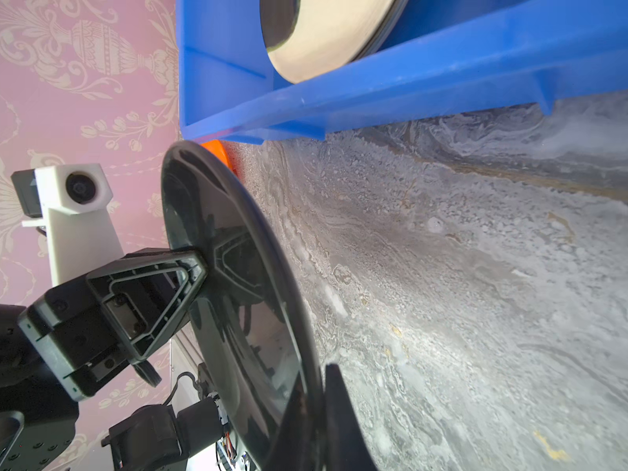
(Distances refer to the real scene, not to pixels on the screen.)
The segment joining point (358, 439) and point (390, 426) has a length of 7.4 in.
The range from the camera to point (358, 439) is 2.6 in.
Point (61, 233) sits 7.0 in from the camera.
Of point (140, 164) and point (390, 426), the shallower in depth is point (390, 426).
